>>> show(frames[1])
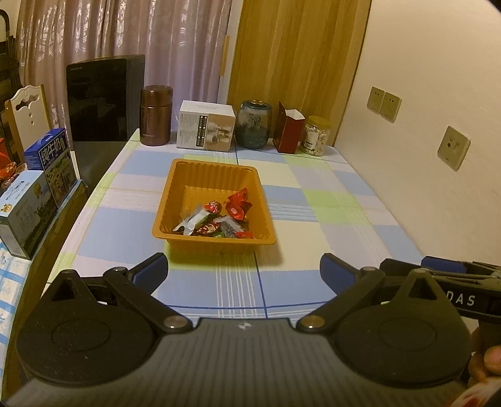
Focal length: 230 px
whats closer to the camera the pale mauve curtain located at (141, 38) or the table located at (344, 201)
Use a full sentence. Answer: Between the table located at (344, 201) and the pale mauve curtain located at (141, 38), the nearer to the camera turns out to be the table.
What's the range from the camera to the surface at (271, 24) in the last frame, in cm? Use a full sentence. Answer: In camera coordinates, the surface at (271, 24) in the last frame has a depth of 67.2 centimeters.
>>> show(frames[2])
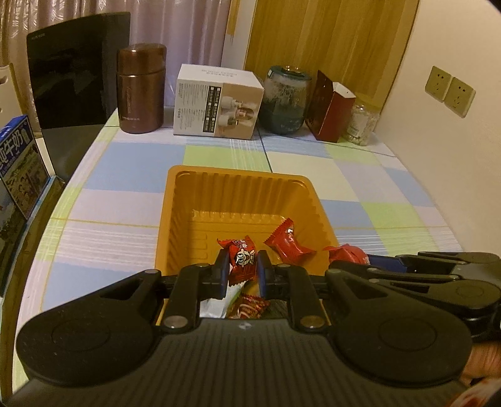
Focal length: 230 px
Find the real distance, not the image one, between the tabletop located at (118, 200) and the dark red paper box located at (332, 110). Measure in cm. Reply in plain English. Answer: Straight-line distance, the tabletop located at (118, 200) to the dark red paper box located at (332, 110): 51.5 centimeters.
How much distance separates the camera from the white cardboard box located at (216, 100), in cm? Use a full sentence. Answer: The depth at the white cardboard box located at (216, 100) is 45.6 centimeters.
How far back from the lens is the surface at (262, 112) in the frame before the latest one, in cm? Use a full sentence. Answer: Seen from the camera, the surface at (262, 112) in the frame before the latest one lies at a depth of 76.8 centimeters.
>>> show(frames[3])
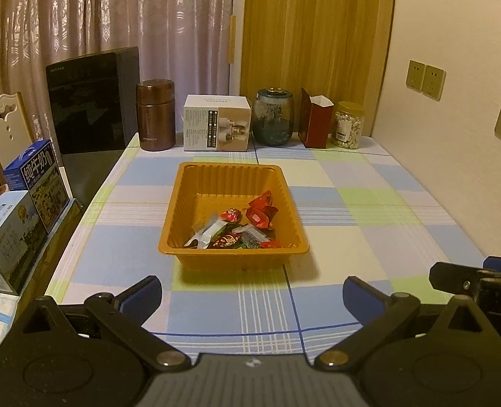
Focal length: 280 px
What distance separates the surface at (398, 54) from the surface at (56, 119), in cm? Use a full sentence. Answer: The direct distance between the surface at (398, 54) and the surface at (56, 119) works out to 127.4 centimeters.
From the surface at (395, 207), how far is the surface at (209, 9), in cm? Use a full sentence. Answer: A straight line from the surface at (395, 207) to the surface at (209, 9) would be 148.1 centimeters long.
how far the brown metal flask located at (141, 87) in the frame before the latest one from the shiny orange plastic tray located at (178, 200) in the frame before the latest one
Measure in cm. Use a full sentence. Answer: The 3D distance between the brown metal flask located at (141, 87) in the frame before the latest one and the shiny orange plastic tray located at (178, 200) in the frame before the latest one comes to 29.6 centimeters.
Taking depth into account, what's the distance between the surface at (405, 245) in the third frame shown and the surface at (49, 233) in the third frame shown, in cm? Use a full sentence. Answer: The distance separating the surface at (405, 245) in the third frame shown and the surface at (49, 233) in the third frame shown is roughly 109.5 centimeters.
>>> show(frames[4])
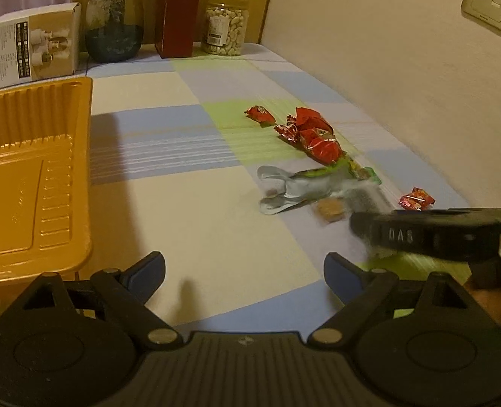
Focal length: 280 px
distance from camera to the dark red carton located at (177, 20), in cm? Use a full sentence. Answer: The z-distance from the camera to the dark red carton located at (177, 20) is 46.0 centimeters.
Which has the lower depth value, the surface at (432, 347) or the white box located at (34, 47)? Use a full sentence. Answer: Of the white box located at (34, 47) and the surface at (432, 347), the one nearer the lens is the surface at (432, 347).
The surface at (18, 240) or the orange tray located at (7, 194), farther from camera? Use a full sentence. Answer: Between the orange tray located at (7, 194) and the surface at (18, 240), the one that lies farther from the camera is the orange tray located at (7, 194).
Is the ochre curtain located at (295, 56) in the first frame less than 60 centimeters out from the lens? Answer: No.
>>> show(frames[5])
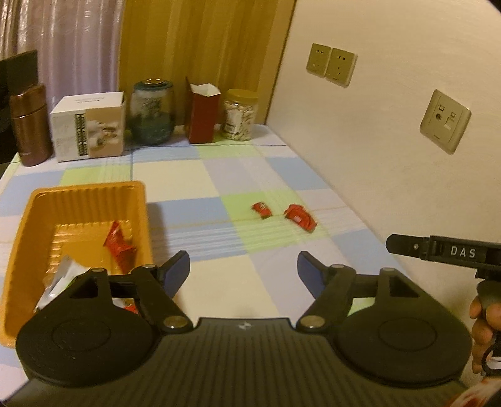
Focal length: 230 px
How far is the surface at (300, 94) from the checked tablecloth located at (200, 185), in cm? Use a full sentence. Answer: Measured in 3D, the distance from the surface at (300, 94) to the checked tablecloth located at (200, 185) is 41.6 centimeters.
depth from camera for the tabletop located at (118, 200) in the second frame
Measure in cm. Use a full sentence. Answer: The z-distance from the camera to the tabletop located at (118, 200) in the second frame is 33.8 centimeters.
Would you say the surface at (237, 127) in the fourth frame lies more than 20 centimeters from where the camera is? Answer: Yes.
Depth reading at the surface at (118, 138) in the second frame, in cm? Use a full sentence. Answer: The range from the camera to the surface at (118, 138) in the second frame is 45.7 centimeters.
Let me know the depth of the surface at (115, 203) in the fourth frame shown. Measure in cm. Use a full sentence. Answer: From where the picture was taken, the surface at (115, 203) in the fourth frame shown is about 22.6 centimeters away.
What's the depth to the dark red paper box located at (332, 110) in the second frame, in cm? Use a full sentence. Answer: The estimated depth of the dark red paper box located at (332, 110) in the second frame from the camera is 52.9 centimeters.
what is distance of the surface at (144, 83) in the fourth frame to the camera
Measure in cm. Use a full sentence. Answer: The surface at (144, 83) in the fourth frame sits 41.2 centimeters from the camera.
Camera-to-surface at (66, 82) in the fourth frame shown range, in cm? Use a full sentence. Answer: The surface at (66, 82) in the fourth frame shown is at a depth of 25.6 centimeters.
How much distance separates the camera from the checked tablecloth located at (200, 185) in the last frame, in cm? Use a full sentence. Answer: The depth of the checked tablecloth located at (200, 185) in the last frame is 49.2 centimeters.
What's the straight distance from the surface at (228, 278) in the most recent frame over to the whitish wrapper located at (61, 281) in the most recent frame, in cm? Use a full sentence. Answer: Measured point to point, the surface at (228, 278) in the most recent frame and the whitish wrapper located at (61, 281) in the most recent frame are 24.4 centimeters apart.
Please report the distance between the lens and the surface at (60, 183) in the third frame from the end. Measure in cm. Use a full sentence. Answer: As far as I can tell, the surface at (60, 183) in the third frame from the end is 92.0 centimeters from the camera.
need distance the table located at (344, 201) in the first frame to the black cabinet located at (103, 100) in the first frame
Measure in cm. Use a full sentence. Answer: The black cabinet located at (103, 100) in the first frame lies at a distance from the table located at (344, 201) in the first frame of about 101.0 centimeters.
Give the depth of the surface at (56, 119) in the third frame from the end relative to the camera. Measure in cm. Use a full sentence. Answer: From the lens, the surface at (56, 119) in the third frame from the end is about 86.5 centimeters away.
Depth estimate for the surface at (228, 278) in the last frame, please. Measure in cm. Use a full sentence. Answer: The surface at (228, 278) in the last frame sits 32.8 centimeters from the camera.
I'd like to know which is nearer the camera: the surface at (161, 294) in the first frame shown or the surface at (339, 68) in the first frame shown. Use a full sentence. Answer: Between the surface at (161, 294) in the first frame shown and the surface at (339, 68) in the first frame shown, the one that comes first in depth is the surface at (161, 294) in the first frame shown.
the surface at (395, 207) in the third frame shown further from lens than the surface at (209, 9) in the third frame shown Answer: No.
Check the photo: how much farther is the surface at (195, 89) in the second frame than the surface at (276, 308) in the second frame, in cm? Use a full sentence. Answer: How much farther the surface at (195, 89) in the second frame is than the surface at (276, 308) in the second frame from the camera: 18.6 centimeters.
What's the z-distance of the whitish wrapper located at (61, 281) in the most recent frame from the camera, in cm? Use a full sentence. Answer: In camera coordinates, the whitish wrapper located at (61, 281) in the most recent frame has a depth of 22.8 centimeters.
